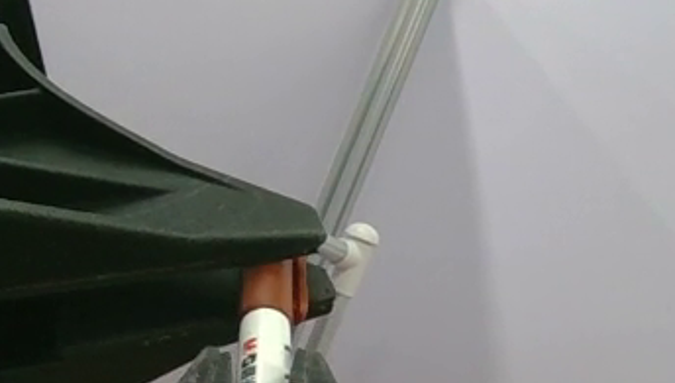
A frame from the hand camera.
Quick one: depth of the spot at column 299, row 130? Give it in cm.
Estimated at 95 centimeters.
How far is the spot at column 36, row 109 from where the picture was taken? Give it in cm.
That's 20 centimeters.
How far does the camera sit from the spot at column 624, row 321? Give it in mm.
793 millimeters, roughly.
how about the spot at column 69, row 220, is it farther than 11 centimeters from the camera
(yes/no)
yes
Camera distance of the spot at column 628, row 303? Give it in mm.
It's about 797 millimeters away.
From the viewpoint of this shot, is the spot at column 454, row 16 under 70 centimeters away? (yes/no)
no
